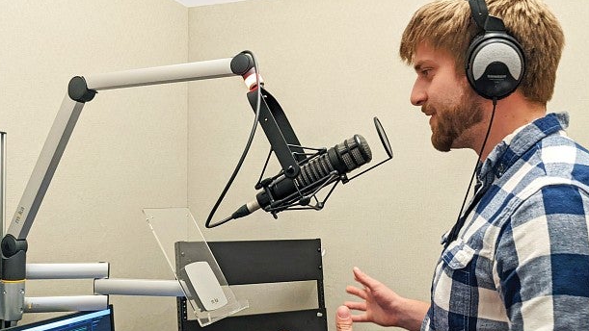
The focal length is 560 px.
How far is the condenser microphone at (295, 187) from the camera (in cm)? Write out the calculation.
Opposite edges: (233, 219), (370, 147)
Actual size parallel to the image plane: about 25.0 cm
Size in the image = sqrt((370 - 233)^2 + (219 - 147)^2) = 155 px
Depth = focal length * actual size / size in the image = 560 * 25.0 / 155 = 90.3 cm
